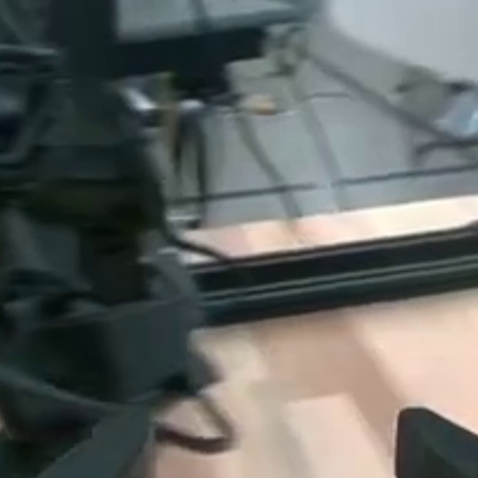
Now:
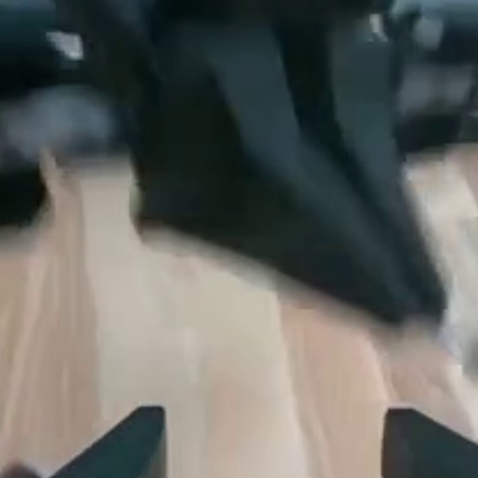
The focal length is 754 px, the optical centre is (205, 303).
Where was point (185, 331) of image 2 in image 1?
out of view
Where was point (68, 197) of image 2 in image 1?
out of view
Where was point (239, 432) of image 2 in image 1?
out of view
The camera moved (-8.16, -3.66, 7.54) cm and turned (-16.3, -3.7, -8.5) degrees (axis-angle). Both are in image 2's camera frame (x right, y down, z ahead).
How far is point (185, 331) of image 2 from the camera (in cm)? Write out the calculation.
Same point in image 1: out of view, so can't triangulate
Depth by eye: about 36.5 cm
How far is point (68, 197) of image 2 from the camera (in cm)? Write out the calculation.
Same point in image 1: out of view, so can't triangulate
Depth by eye: about 43.2 cm
